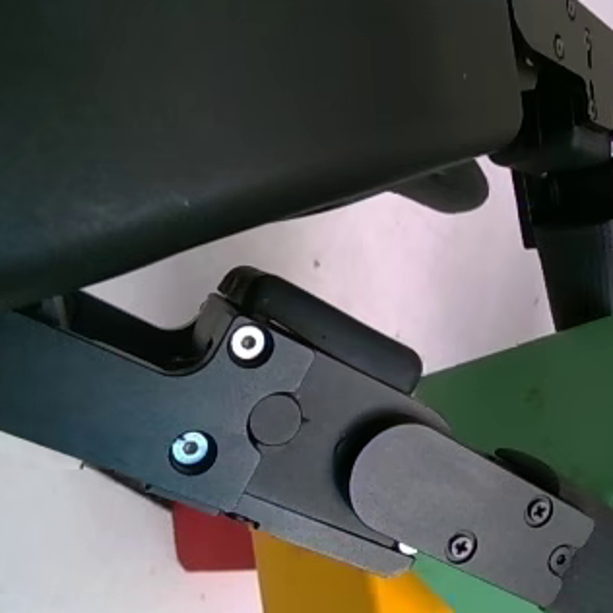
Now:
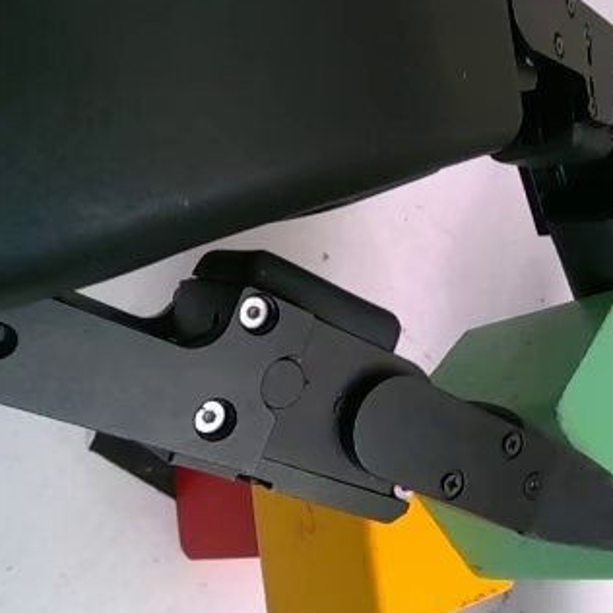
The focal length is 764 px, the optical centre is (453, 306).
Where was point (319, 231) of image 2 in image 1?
[310, 236]
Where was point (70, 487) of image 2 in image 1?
[63, 503]
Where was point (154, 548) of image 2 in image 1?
[150, 559]
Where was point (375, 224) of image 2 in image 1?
[367, 227]
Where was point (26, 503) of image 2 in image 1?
[18, 520]
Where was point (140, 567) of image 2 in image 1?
[136, 581]
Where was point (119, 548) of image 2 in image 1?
[114, 562]
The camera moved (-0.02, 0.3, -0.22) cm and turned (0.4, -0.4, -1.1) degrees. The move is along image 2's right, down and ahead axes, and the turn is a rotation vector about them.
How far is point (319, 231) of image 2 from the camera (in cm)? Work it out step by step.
Same point in image 1: (310, 236)
Lens distortion: small
Without the rotation = (310, 236) rotated by (-0.4, 0.4, 1.1) degrees = (317, 239)
Parallax in y = 239 − 231 = 8 px, too small to triangulate
Depth by eye ≈ 27.4 cm
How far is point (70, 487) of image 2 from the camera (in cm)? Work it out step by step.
Same point in image 1: (63, 503)
Lens distortion: small
Without the rotation = (63, 503) rotated by (-0.4, 0.4, 1.1) degrees = (65, 501)
Parallax in y = 501 − 487 = 14 px
Pixels from centre = 501 − 306 = 195 px
Depth = (focal length × move down − pixels from centre × move ahead) / parallax = (764 × 0.3 − 195 × (-0.22)) / 14 = (229.2 − (-42.9)) / 14 = 272.1 / 14 = 19.4 cm
